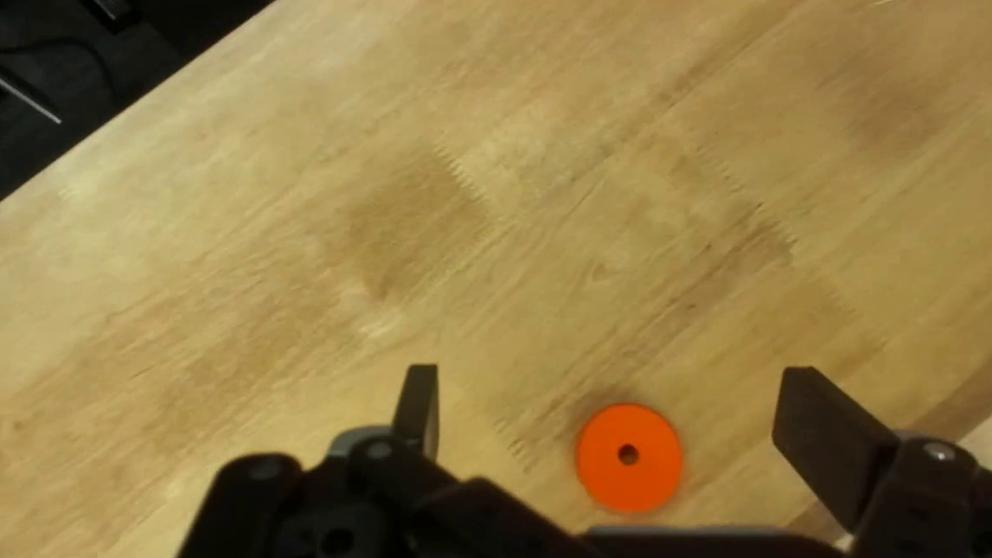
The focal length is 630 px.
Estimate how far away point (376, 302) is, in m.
0.249
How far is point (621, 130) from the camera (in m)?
0.256
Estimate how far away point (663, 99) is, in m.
0.257
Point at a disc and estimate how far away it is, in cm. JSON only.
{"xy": [624, 483], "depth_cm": 22.2}
